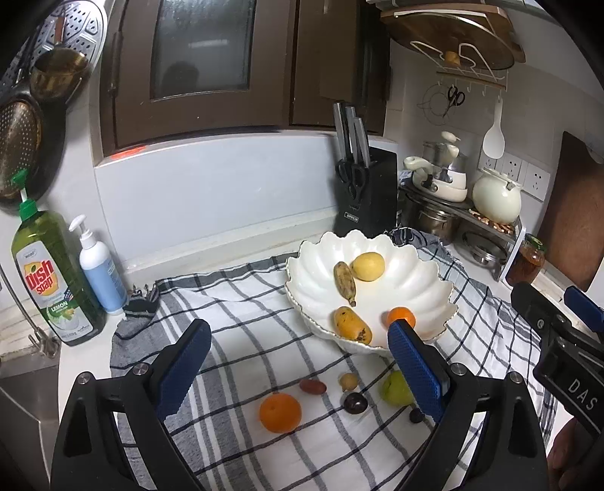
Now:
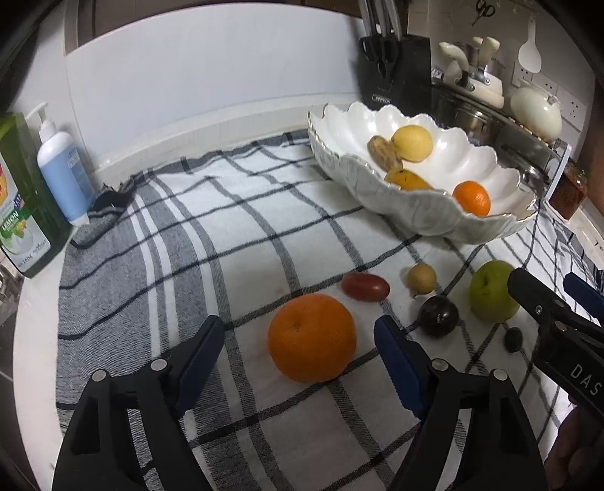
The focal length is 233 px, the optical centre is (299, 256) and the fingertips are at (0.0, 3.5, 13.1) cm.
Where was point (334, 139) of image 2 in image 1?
[305, 270]
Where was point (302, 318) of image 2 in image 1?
[275, 405]
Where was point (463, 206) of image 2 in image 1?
[388, 330]
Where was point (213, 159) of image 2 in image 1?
[218, 281]
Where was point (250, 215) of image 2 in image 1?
[247, 335]
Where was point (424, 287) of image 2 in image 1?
[348, 387]
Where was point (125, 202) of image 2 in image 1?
[154, 308]
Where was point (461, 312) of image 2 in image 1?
[375, 399]
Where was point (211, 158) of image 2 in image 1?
[217, 279]
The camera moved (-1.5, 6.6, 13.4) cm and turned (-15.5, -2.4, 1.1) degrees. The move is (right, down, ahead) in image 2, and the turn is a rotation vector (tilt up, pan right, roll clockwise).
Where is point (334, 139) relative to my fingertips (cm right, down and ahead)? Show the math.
In image 1: (305, 270)
Lens distortion: too large to triangulate
Depth ≈ 26.9 cm
Right of the camera ≈ 4.5 cm
Down from the camera ≈ -15.0 cm
Offset = (right, down, depth) - fingertips = (4.5, -15.0, 26.9) - (0.0, 3.5, 13.1) = (4.5, -18.5, 13.8) cm
If I closed now, would that point be between the fingertips? no
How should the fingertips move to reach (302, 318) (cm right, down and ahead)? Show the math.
In image 1: (275, 405)
Lens distortion: too large to triangulate
Depth ≈ 11.0 cm
Right of the camera = (x - centre x) × depth / focal length = (302 - 299) × 11.0 / 233 = 0.1 cm
Down from the camera = (y - centre y) × depth / focal length = (318 - 256) × 11.0 / 233 = 2.9 cm
Offset = (right, down, depth) - fingertips = (0.1, 2.9, 11.0) - (0.0, 3.5, 13.1) = (0.1, -0.6, -2.1) cm
If I closed now, would that point be between the fingertips? maybe
